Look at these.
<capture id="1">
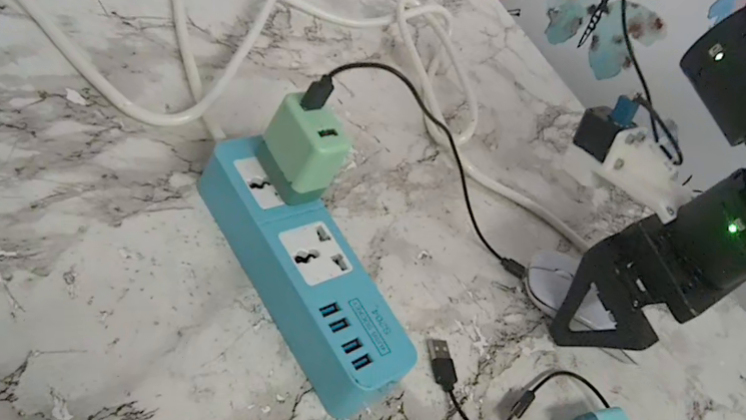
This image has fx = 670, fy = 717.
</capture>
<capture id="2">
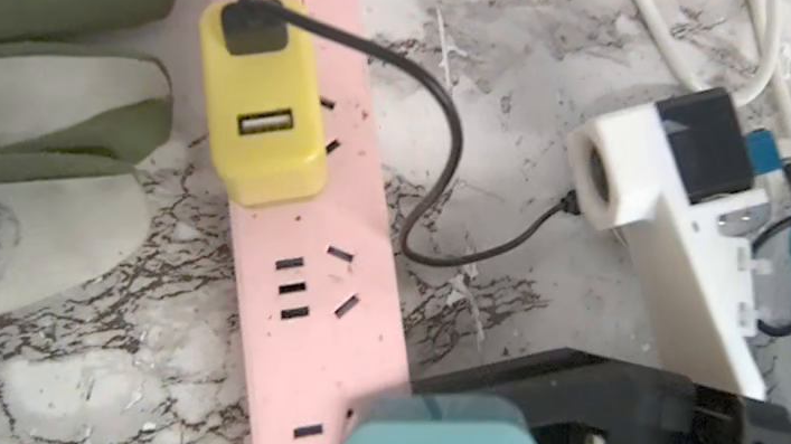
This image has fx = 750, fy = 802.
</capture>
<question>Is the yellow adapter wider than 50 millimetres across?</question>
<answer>Nope</answer>
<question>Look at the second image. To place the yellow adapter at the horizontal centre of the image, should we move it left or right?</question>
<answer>Right</answer>
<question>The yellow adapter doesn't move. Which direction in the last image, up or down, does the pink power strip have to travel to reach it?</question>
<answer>Up</answer>
